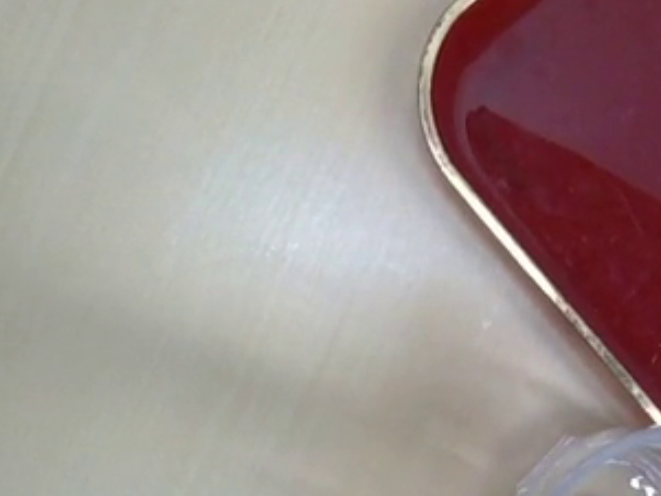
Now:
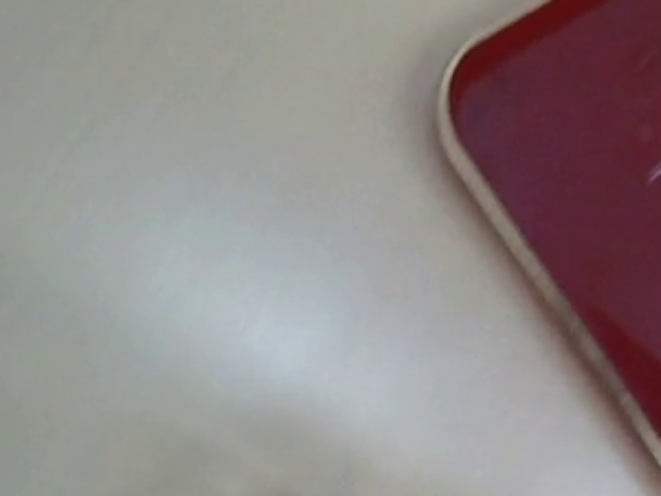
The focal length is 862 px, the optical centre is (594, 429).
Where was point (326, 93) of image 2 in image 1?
[272, 111]
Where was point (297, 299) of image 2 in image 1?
[270, 395]
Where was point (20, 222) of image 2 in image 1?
out of view
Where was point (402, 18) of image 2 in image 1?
out of view
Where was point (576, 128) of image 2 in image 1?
[618, 107]
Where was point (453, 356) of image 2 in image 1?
[480, 441]
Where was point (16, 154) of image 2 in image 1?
out of view
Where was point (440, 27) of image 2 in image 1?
out of view
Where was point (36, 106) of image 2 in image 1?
out of view
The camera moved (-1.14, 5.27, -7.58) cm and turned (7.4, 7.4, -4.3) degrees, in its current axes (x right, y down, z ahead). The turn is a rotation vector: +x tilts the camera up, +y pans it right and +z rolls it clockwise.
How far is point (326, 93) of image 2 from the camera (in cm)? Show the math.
Same point in image 1: (272, 111)
Lens distortion: small
With the camera's turn undone = (272, 111) rotated by (-7.4, -7.4, 4.3) degrees = (176, 191)
Disparity in x = 176 - 326 = -150 px
Pixels from centre = 176 - 594 = -418 px
Depth = (focal length * move right - pixels from centre * move ahead) / disparity = (862 * (-1.14) - (-418) * (-7.58)) / (-150) = (-982.68 - 3168.44) / (-150) = -4151.12 / (-150) = 27.7 cm
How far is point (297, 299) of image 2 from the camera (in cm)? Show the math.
Same point in image 1: (270, 395)
Lens distortion: small
With the camera's turn undone = (270, 395) rotated by (-7.4, -7.4, 4.3) degrees = (135, 478)
Disparity in y = 478 - 299 = 179 px
Pixels from centre = 478 - 429 = 49 px
Depth = (focal length * move down - pixels from centre * move ahead) / disparity = (862 * 5.27 - 49 * (-7.58)) / 179 = (4542.74 - (-371.42)) / 179 = 4914.16 / 179 = 27.5 cm
